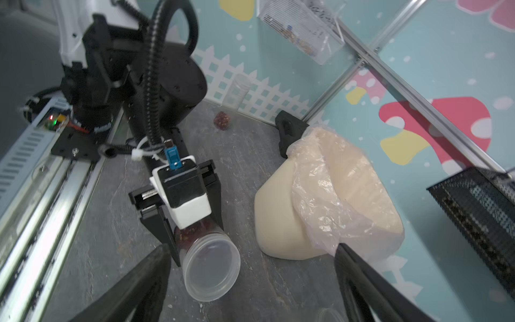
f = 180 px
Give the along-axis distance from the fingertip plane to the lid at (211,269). 4.5 centimetres from the fingertips.
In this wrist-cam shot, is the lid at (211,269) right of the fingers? no
